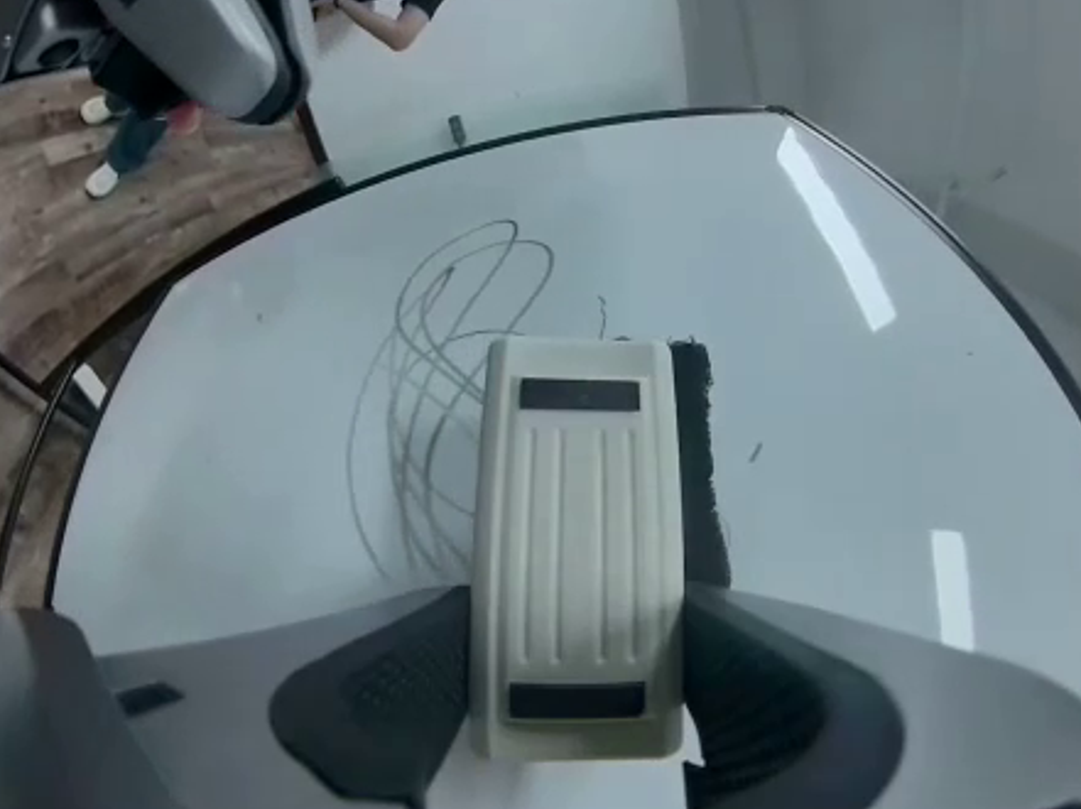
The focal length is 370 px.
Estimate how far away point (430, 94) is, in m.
1.678
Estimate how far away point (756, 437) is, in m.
0.156
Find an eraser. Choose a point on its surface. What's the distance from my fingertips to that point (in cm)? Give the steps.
Where the fingertips would meet: at (553, 585), depth ≈ 10.7 cm
Eraser: at (577, 538), depth ≈ 8.8 cm
Forward = object depth - fingertip depth = 8.8 - 10.7 = -1.9 cm
Right of the fingertips ≈ 0.7 cm
Down from the fingertips ≈ -2.2 cm
Total distance = √(forward² + right² + down²) = √((-1.9)² + 0.7² + (-2.2)²) = 3.0 cm
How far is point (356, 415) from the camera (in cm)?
18.8
